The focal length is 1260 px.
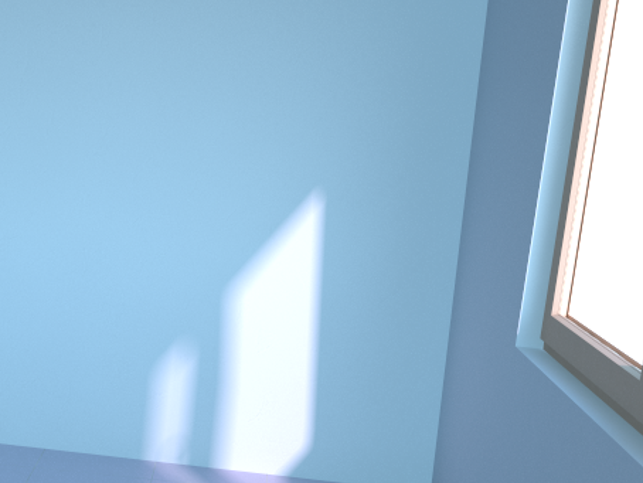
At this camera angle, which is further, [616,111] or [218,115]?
[218,115]

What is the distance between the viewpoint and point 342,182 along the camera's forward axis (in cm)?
434

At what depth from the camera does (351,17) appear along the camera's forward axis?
4352 millimetres

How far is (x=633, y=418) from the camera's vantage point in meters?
2.58

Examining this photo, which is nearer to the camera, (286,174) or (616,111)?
(616,111)

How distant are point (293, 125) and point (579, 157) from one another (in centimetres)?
137

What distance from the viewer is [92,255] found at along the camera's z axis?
4273 millimetres

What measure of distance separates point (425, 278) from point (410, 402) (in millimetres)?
436

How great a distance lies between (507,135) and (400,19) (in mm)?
772

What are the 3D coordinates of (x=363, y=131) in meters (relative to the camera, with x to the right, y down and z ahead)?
(0.14, -0.37, 4.35)

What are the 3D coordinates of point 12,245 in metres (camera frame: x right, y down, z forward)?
(-1.05, 0.02, 4.25)

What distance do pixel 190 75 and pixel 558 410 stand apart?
1.98 m

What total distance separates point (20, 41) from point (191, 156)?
0.68m

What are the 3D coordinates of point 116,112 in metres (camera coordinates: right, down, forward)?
(-0.69, -0.43, 4.29)

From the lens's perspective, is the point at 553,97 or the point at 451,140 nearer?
the point at 553,97

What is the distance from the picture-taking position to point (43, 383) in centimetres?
429

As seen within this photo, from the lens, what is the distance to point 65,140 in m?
4.27

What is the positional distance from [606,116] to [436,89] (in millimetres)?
1238

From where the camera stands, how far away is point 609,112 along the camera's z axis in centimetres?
324

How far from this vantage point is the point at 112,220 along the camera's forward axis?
168 inches

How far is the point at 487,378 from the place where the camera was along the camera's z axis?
12.0 feet
